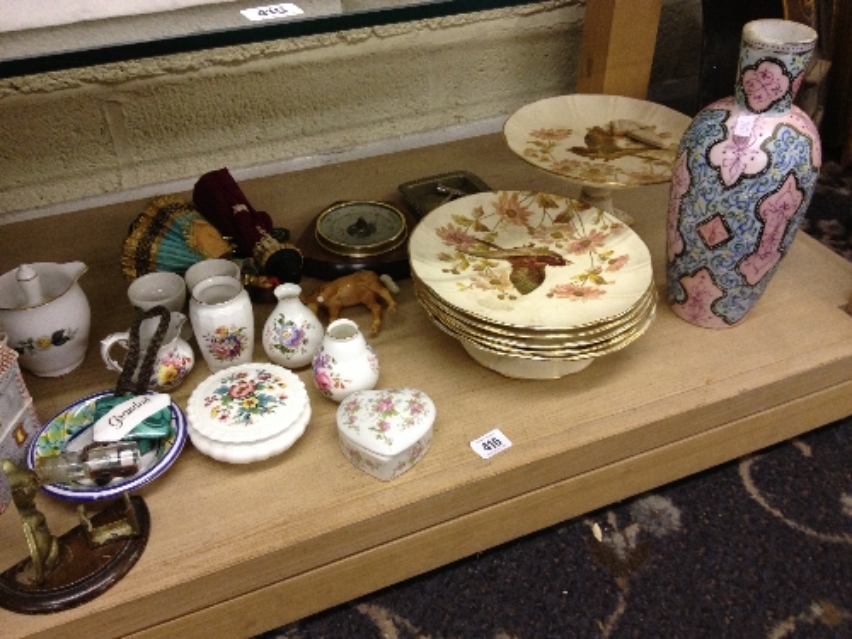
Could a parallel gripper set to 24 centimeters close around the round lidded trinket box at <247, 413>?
Yep
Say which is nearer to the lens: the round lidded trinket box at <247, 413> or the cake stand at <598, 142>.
The round lidded trinket box
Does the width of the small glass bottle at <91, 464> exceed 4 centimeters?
Nope
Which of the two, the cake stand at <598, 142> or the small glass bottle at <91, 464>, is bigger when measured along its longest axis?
The cake stand
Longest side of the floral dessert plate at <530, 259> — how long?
24.0 centimeters
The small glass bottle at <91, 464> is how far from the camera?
98.4 centimeters
